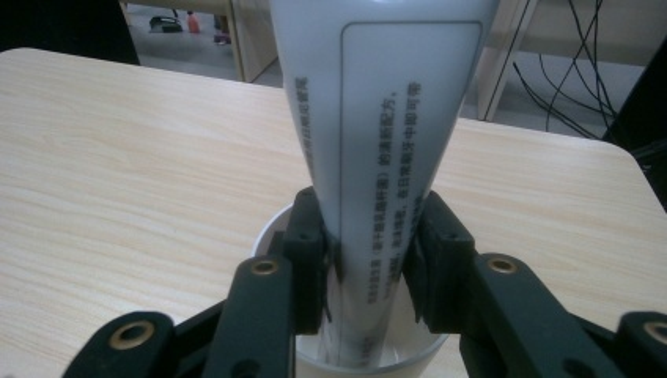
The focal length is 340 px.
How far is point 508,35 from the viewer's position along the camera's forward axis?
1317mm

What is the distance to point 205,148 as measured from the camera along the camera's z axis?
0.33m

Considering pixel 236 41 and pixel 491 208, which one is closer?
pixel 491 208

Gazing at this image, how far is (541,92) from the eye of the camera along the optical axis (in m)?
1.73

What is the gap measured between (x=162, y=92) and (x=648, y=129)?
133.2 cm

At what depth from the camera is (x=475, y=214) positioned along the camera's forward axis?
269mm

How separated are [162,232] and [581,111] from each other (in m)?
1.92

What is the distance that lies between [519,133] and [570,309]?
0.20 m

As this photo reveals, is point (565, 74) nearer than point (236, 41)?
No

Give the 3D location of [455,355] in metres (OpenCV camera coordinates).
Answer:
(0.069, 0.094, 0.192)

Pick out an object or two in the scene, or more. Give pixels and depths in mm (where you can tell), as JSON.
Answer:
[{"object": "pale tube", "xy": [378, 118], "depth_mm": 57}, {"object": "cup", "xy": [271, 232]}]

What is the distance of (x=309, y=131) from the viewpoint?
64 mm

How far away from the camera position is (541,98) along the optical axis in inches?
66.37

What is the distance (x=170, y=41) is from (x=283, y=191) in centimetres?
224.3

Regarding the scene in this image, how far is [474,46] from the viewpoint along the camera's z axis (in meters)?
0.05

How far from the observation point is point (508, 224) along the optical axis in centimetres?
26.3

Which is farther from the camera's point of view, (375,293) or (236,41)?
(236,41)

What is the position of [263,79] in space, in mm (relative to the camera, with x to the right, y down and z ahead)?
(-357, -561, 1751)
